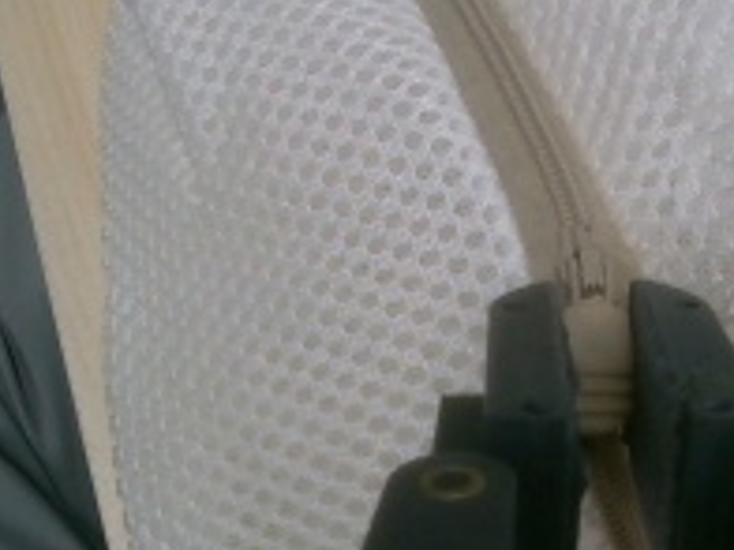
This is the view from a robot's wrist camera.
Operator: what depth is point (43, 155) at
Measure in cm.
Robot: 19.4
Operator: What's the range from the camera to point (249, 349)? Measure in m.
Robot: 0.139
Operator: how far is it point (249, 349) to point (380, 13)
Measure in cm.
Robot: 5.8
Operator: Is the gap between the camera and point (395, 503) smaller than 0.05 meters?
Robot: Nope
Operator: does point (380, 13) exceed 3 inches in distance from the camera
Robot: Yep
